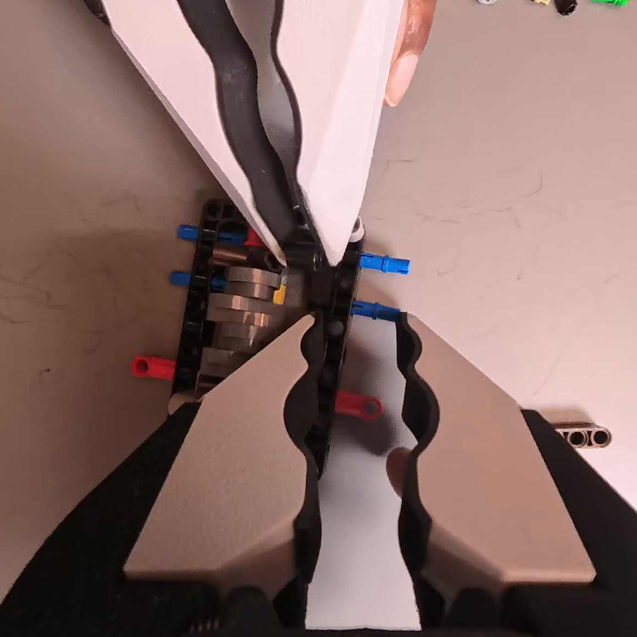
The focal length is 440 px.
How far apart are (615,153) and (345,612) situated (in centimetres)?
19.0

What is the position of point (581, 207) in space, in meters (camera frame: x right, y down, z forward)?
(0.094, -0.039, 0.150)

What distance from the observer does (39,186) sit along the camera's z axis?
175mm

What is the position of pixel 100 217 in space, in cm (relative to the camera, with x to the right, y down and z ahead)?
(-7.6, -3.5, 17.2)

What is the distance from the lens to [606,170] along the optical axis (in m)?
0.150

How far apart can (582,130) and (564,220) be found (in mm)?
31

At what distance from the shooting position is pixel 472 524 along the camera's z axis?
2.55 inches

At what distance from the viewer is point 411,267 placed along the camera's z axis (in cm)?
15.7

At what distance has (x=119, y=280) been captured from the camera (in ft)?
0.557

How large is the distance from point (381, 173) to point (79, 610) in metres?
0.146

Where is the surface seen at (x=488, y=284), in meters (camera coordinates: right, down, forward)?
(0.061, -0.012, 0.153)

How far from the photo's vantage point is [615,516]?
0.063 metres

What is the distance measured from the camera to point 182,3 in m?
0.099

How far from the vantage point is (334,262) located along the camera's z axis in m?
0.124

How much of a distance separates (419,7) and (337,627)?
0.192m

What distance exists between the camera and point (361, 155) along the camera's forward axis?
0.346 feet
